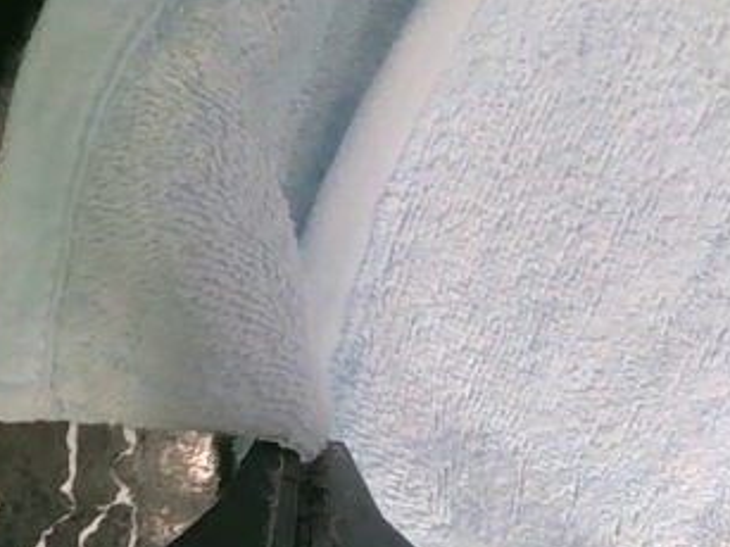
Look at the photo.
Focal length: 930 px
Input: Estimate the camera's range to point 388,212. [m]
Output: Estimated at 0.169 m.
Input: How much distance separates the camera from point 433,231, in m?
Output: Close to 0.173 m.
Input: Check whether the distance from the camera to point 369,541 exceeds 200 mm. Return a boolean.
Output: False
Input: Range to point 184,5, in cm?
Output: Maybe 14.5 cm.
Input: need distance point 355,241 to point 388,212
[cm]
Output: Best guess: 0.8 cm.
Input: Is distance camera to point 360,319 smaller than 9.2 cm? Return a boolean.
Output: False
